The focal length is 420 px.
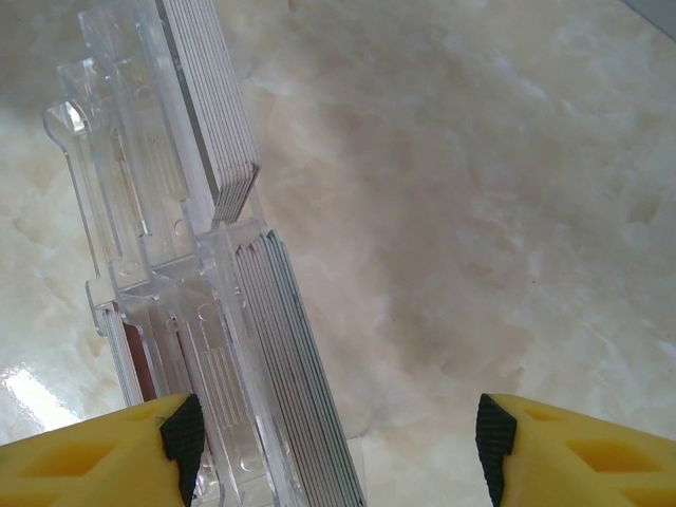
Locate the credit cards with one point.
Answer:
(228, 137)

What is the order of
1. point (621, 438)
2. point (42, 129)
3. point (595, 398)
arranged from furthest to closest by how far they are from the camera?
1. point (42, 129)
2. point (595, 398)
3. point (621, 438)

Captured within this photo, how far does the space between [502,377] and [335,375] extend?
0.084 metres

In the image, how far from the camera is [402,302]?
213 millimetres

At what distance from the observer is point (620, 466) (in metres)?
0.068

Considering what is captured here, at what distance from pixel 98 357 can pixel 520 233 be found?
0.748 ft

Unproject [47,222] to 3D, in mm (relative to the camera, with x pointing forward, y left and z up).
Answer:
(222, 157, 19)

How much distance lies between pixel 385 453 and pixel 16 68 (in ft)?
0.949

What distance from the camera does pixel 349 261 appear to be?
215 mm

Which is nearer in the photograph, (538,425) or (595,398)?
(538,425)

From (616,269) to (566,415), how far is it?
0.551ft

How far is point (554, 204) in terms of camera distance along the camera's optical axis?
21.5 centimetres

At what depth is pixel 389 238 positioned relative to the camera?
0.708 ft

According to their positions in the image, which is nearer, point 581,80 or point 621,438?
point 621,438

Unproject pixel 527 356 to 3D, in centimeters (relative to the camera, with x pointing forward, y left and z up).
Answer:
(20.8, -9.5, -5.0)

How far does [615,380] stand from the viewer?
0.206m

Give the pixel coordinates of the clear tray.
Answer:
[128,222]

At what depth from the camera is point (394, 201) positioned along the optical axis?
0.217 meters

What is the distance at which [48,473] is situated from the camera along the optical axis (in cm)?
6.7
